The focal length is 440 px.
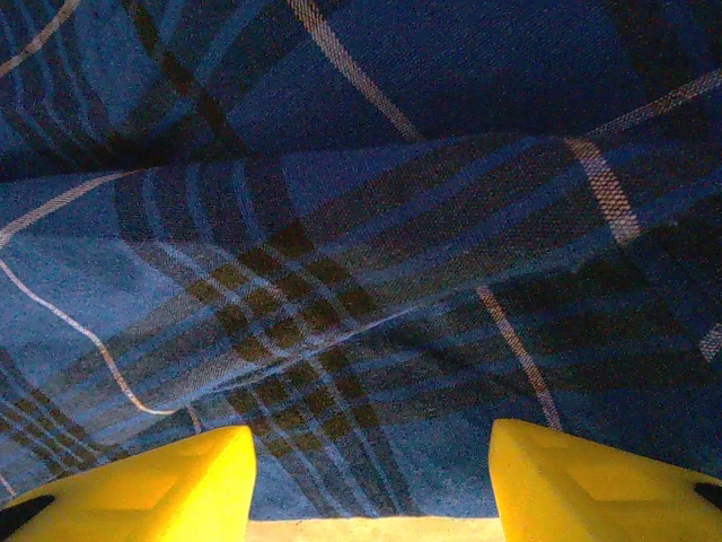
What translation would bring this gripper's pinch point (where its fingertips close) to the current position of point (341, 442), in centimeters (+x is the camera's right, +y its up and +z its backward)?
(-0.8, -1.2, -3.2)

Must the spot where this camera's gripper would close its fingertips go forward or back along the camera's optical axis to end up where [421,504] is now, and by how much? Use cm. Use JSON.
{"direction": "forward", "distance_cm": 2.8}

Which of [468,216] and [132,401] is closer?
[468,216]

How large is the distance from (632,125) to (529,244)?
0.094ft

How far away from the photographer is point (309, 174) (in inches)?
3.37

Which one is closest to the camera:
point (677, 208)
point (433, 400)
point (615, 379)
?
point (677, 208)

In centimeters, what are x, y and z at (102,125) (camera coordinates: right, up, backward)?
(-7.0, 3.9, -11.6)

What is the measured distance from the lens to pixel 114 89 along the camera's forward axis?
11.0 cm

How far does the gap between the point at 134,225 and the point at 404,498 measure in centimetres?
10.1

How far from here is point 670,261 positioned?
7.4 cm

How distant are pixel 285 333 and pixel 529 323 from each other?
0.180 ft

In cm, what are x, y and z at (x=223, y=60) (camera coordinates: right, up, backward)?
(-3.0, 4.5, -9.3)

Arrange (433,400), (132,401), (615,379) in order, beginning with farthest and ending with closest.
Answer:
(132,401), (433,400), (615,379)

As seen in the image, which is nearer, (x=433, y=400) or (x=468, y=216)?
(x=468, y=216)

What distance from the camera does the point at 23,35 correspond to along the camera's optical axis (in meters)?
0.124

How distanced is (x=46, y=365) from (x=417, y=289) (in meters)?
0.129

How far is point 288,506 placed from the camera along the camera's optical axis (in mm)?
146

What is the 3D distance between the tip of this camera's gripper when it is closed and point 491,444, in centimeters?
2.5

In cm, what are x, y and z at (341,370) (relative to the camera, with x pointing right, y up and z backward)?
(-0.6, -2.6, -11.6)

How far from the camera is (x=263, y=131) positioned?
0.322 feet

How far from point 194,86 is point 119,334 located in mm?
71

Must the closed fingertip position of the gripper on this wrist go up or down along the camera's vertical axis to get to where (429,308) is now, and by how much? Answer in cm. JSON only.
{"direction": "up", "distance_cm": 2.8}

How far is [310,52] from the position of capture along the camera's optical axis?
0.085 m

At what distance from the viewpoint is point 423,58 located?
80mm

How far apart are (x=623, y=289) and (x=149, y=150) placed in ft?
0.381

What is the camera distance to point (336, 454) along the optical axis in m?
0.127

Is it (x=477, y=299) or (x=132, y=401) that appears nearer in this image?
(x=477, y=299)
